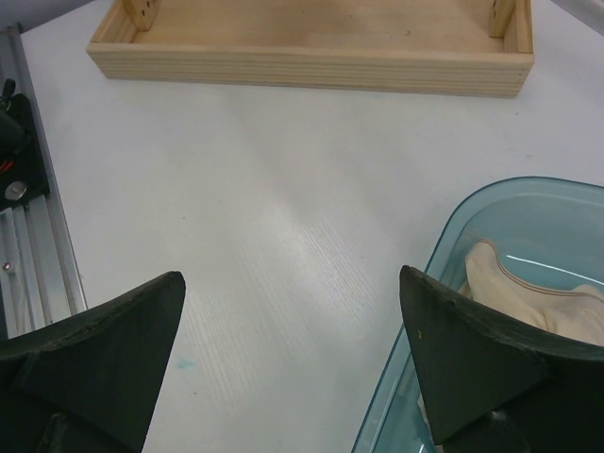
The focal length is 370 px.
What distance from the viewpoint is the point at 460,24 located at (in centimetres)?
49.4

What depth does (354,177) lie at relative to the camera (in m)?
0.424

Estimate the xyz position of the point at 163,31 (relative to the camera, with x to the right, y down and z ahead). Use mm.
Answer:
(-219, -309, 577)

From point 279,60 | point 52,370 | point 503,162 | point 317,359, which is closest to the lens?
point 52,370

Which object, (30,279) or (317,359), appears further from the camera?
(30,279)

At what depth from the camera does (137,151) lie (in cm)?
48.7

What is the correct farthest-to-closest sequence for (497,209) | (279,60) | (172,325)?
(279,60) → (497,209) → (172,325)

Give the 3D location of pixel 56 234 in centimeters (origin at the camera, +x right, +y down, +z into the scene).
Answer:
(-30.2, 0.6, 45.0)

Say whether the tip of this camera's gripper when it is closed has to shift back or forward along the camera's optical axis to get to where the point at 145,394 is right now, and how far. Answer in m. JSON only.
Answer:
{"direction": "back", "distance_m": 0.035}

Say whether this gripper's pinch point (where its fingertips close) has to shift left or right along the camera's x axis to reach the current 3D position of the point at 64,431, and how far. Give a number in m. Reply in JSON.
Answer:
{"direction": "left", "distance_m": 0.045}

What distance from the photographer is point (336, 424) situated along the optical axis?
0.323m

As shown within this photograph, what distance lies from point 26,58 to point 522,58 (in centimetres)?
72.7

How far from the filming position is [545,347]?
0.223ft

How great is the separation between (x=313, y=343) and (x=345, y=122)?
26.6cm

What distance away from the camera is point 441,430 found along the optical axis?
105 mm

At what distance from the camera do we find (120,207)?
1.488 feet

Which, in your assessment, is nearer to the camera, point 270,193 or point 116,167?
point 270,193

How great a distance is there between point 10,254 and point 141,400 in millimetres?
453

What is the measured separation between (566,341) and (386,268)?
0.993ft

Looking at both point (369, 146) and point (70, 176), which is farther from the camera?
point (70, 176)

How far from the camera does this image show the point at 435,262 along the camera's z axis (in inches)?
11.70

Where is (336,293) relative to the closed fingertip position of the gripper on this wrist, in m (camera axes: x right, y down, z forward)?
(0.038, 0.044, 0.222)

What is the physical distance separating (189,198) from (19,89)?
1.243 feet

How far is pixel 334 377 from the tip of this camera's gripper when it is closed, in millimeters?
225

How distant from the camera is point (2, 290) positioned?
426mm

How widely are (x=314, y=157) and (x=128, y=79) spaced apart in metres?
0.322

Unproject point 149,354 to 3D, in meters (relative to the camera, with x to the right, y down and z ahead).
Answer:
(-0.049, 0.039, 0.117)
